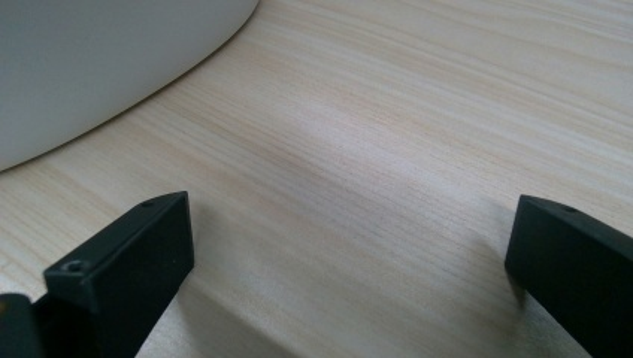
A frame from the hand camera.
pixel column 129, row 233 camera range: 6.2cm.
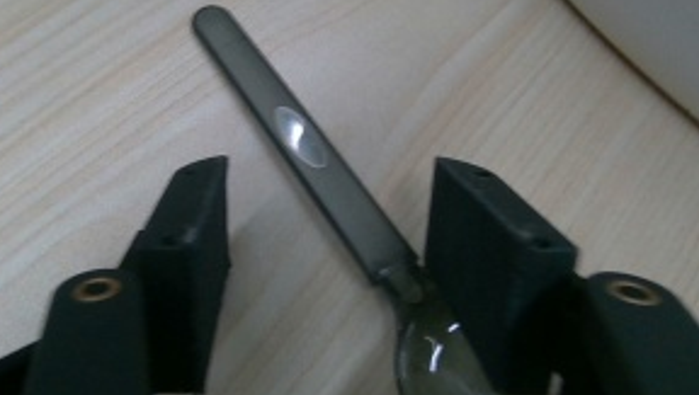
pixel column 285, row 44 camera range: 13.7cm.
